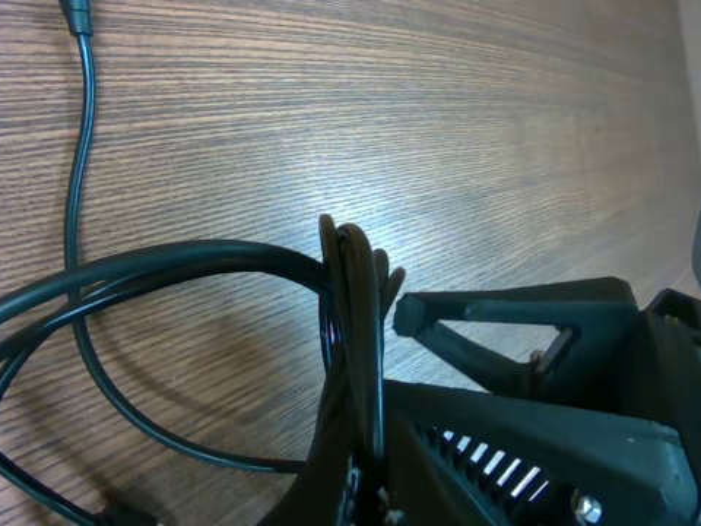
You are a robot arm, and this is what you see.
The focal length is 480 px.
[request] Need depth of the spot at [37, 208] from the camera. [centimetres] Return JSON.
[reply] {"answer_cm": 14.3}
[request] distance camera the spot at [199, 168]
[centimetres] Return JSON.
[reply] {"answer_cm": 17.6}
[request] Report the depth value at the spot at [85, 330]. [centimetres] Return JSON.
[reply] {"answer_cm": 14.6}
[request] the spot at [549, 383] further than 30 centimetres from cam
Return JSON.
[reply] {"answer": false}
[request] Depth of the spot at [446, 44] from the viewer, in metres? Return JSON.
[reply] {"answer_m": 0.284}
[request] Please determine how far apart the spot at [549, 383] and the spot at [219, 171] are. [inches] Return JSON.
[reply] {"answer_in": 5.7}
